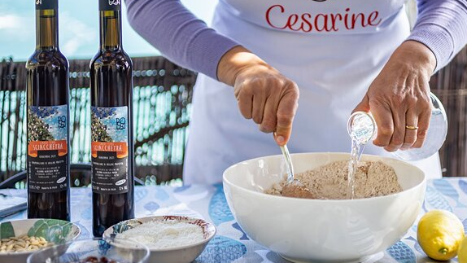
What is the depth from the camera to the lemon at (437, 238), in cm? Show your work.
Edges: (441, 209), (441, 261)
Physical size across the view ≈ 8.3 cm
Size in pixels = 261 - 209 = 52 px
Focal length ≈ 610 px
Depth = focal length · physical size / size in pixels = 610 · 8.3 / 52 = 97.4 cm
